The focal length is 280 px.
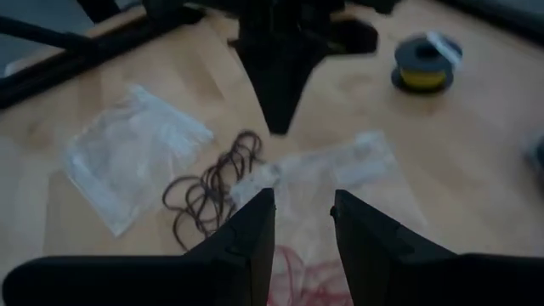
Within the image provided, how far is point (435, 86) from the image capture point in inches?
12.22

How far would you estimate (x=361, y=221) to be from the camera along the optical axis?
75mm

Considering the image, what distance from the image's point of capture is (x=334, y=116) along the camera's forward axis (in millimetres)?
322

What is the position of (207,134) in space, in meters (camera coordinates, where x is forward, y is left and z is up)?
(0.346, 0.084, 0.025)

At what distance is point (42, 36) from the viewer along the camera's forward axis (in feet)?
1.470

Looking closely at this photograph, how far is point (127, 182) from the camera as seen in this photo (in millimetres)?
328

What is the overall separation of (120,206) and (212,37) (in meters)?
0.322

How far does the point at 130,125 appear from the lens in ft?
1.266

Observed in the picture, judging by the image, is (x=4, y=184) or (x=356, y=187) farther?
(x=4, y=184)

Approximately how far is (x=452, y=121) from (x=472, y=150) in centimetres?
3.8

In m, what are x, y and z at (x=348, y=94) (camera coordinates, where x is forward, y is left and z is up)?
(0.336, -0.090, 0.073)

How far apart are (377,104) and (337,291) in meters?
0.207

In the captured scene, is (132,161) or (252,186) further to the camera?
(132,161)

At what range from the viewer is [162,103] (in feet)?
1.315

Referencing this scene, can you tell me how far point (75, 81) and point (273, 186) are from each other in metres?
0.449

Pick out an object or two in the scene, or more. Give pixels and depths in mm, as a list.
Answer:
- yellow spool (422, 63): 295 mm

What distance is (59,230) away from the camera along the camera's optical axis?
30.8 cm

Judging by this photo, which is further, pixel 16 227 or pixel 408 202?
pixel 16 227
